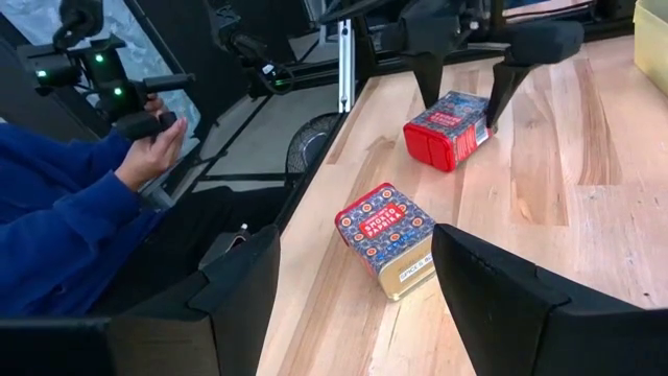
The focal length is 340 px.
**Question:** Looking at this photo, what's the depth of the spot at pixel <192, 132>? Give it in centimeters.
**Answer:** 262.4

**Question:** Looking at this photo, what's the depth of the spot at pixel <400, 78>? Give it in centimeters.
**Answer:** 57.2

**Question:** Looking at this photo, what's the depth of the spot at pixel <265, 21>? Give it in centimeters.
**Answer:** 336.8

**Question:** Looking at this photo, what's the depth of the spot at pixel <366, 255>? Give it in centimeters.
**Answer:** 27.0

